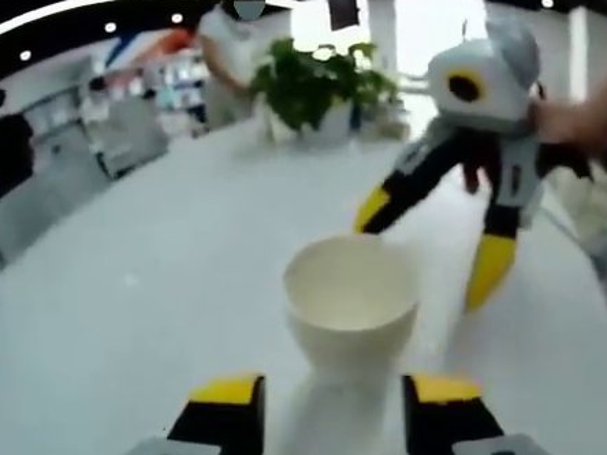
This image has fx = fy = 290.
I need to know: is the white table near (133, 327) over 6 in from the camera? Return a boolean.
True
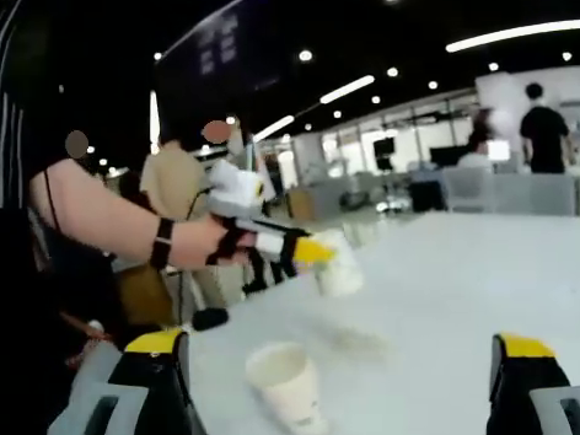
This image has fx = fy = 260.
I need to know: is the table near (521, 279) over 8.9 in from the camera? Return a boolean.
True
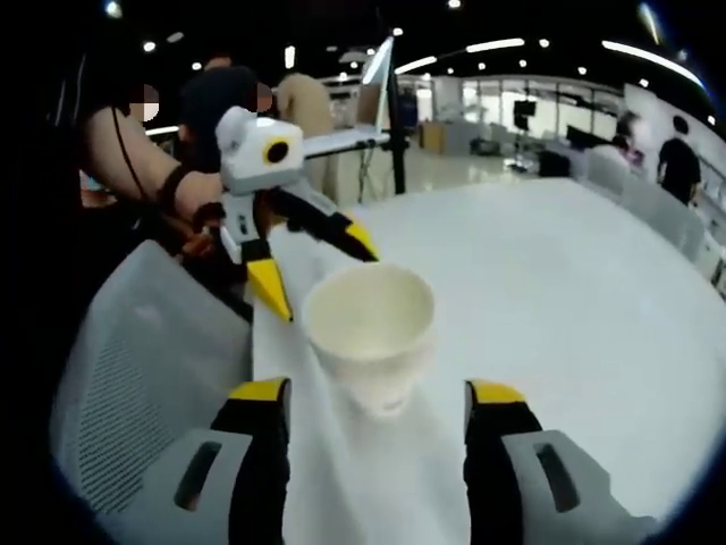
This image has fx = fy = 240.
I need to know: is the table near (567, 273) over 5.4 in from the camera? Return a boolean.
True
